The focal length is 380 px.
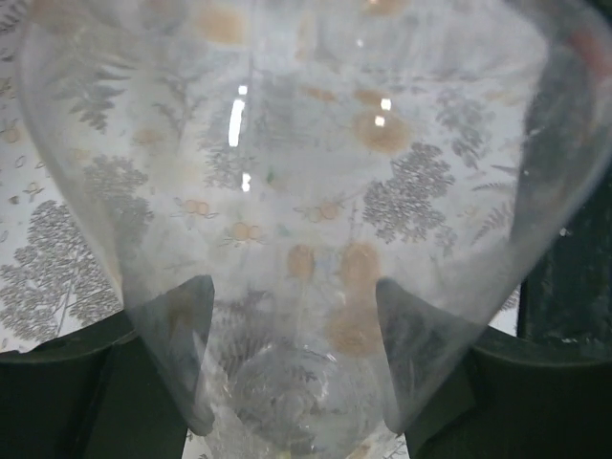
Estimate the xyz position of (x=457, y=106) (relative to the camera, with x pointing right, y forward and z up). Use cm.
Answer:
(11.3, 26.4, 9.0)

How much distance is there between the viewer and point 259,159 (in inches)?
9.80

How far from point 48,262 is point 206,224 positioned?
10.3 centimetres

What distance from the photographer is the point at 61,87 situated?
246 mm

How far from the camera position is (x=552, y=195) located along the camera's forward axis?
265 mm

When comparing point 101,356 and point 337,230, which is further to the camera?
point 337,230

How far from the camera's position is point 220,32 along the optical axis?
258 millimetres

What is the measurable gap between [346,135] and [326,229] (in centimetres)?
6.8

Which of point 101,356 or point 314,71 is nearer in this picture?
point 101,356

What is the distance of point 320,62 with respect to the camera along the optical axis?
0.856 feet

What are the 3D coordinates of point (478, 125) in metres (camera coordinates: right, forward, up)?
(0.128, 0.263, 0.076)

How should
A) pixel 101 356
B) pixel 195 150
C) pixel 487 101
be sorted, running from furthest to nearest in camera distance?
pixel 487 101
pixel 195 150
pixel 101 356

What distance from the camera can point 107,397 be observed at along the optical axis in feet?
0.237

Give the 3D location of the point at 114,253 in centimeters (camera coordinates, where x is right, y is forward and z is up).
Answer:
(-11.9, 24.2, -1.3)

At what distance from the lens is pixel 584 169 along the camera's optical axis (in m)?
0.269

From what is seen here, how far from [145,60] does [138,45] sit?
0.012m

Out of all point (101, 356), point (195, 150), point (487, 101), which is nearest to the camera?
point (101, 356)

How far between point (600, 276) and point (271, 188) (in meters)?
0.243

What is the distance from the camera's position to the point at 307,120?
0.255m

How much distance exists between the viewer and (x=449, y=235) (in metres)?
0.255

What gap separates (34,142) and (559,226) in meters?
0.366

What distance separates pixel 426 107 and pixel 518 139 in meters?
0.071
